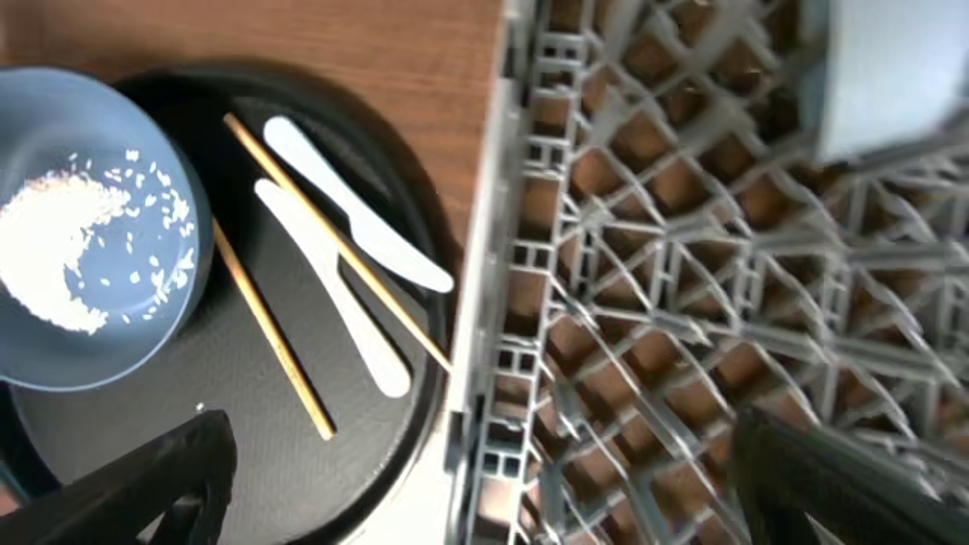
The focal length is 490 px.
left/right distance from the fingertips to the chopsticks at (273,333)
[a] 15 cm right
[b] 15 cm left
b
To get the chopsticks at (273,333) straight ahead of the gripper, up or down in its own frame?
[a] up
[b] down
b
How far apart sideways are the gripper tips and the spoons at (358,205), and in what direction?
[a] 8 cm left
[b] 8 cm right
a
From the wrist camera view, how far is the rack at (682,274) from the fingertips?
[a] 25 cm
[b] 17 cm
a
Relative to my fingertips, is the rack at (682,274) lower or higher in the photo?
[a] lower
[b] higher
b
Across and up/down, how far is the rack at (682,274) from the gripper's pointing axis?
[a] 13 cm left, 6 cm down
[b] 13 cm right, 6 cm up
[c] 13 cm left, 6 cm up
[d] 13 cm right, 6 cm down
d
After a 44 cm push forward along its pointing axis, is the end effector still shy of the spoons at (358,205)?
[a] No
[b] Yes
a
